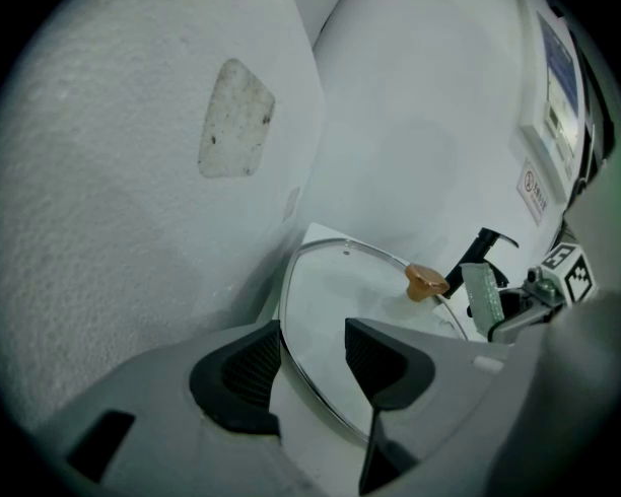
How far is the knob at (426, 283) from me, looking through this camera? A rough figure will do. Approximately 0.13 meters
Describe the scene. A gripper with two black ridged fingertips reaches toward a clear round lid-like object with a metal rim, lying on a white surface. White walls surround it, one with a rough texture and a pale stained patch. On the right are a black handle-like part, a pale green block, a black-and-white patterned marker and a framed panel.
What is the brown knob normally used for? It is normally used as a grip for lifting or moving something.
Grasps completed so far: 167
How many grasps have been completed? 167 grasps
how far past point (376, 291) is point (394, 259), depth-wise
A rough figure will do. Approximately 0.12 meters
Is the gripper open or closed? It's open.
